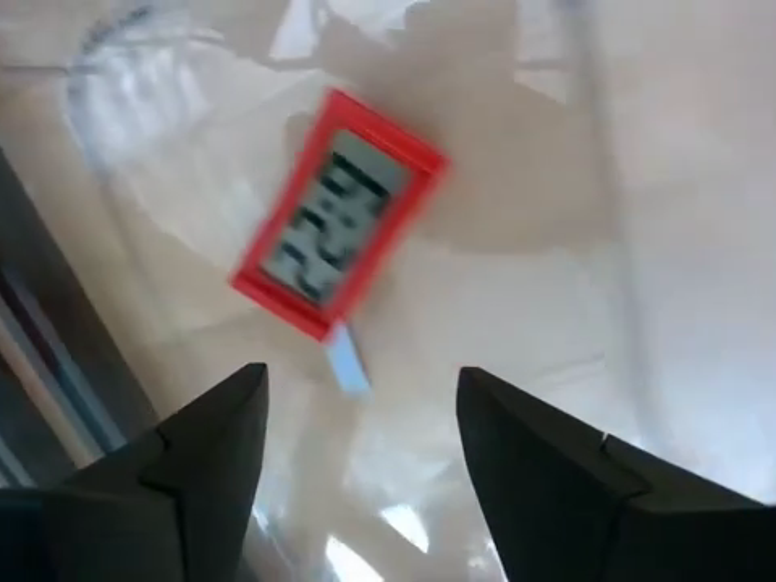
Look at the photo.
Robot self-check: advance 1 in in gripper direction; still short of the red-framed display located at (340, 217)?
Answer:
yes
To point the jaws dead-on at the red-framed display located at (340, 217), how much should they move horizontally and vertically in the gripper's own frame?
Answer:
left 0.1 in, up 1.1 in
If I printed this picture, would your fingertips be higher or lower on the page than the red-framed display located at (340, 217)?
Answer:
lower
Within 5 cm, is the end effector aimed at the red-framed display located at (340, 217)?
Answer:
yes
